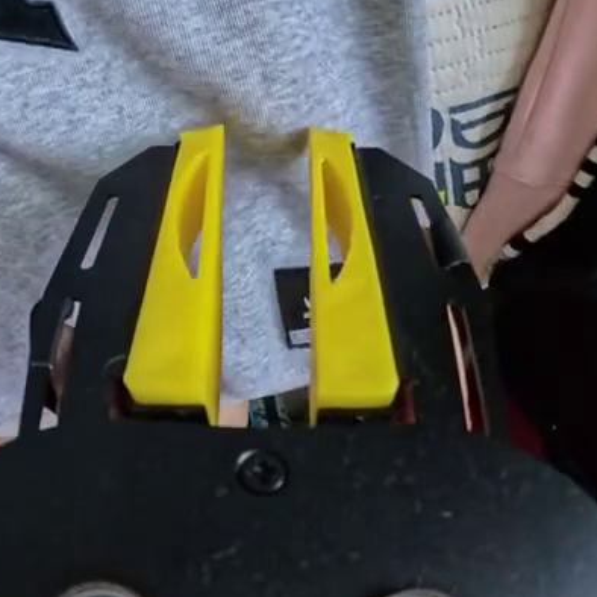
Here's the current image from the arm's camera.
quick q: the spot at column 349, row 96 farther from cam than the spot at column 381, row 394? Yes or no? Yes
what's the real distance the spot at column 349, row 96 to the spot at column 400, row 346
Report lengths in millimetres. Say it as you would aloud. One hundred forty-three millimetres
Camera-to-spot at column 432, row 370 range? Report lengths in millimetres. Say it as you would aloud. Seventy-one millimetres
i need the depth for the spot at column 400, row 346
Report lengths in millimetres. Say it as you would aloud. Seventy-four millimetres
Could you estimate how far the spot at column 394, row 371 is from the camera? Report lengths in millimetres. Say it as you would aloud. Seventy-one millimetres
